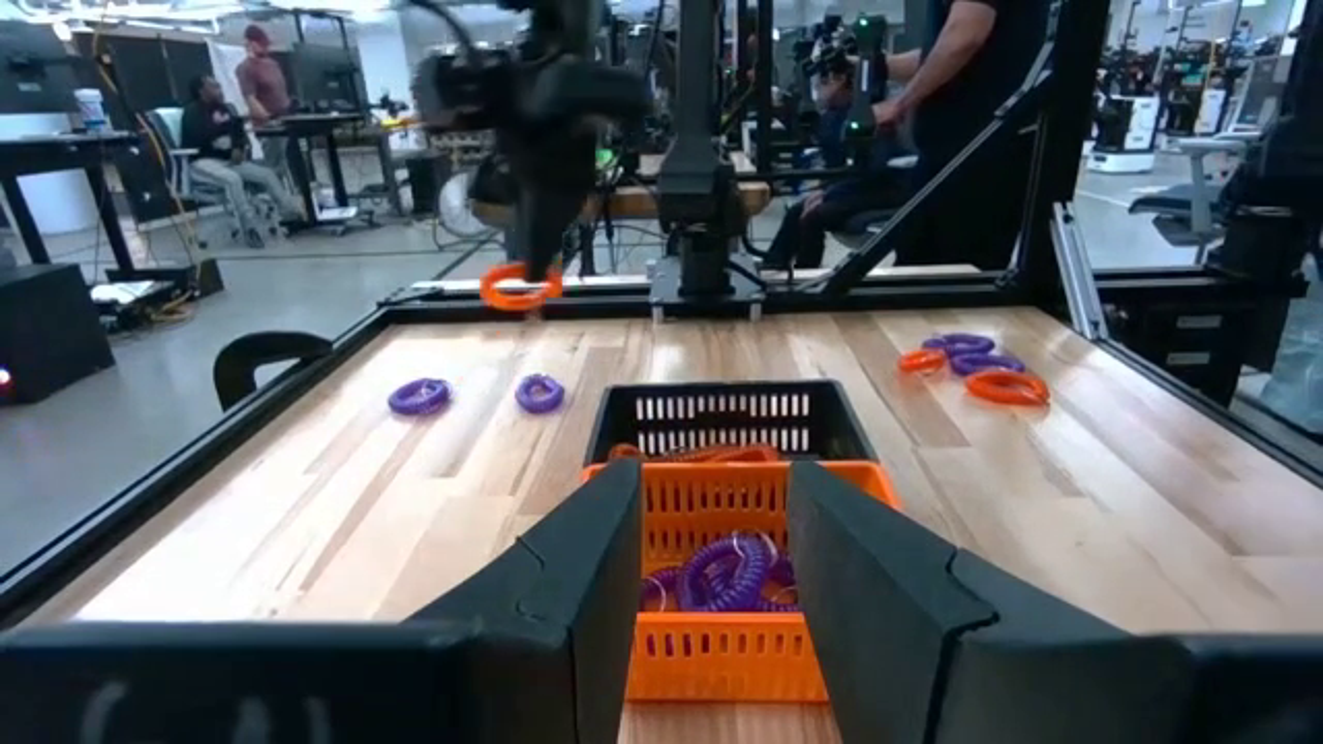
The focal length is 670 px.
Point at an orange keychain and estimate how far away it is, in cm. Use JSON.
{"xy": [1013, 389], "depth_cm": 55.0}
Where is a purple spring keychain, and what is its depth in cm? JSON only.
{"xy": [420, 399], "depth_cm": 58.2}
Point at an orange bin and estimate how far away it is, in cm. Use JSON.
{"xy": [710, 654], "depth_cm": 26.8}
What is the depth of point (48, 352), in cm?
294.3
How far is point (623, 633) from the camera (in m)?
0.083
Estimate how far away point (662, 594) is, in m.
0.329
